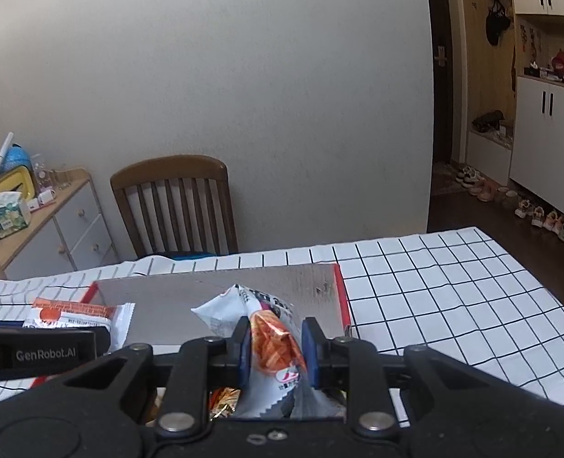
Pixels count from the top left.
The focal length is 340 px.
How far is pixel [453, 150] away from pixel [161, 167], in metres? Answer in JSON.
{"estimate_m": 2.677}
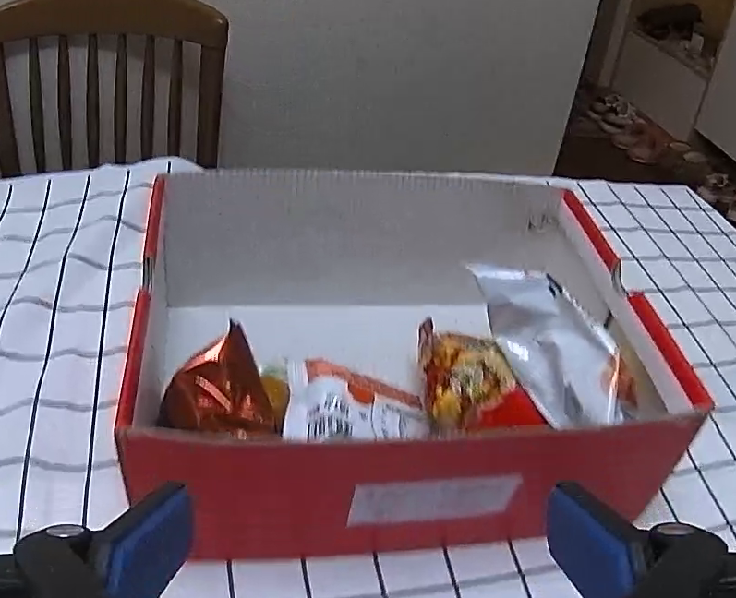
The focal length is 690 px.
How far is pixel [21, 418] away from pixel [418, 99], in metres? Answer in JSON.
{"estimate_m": 1.113}
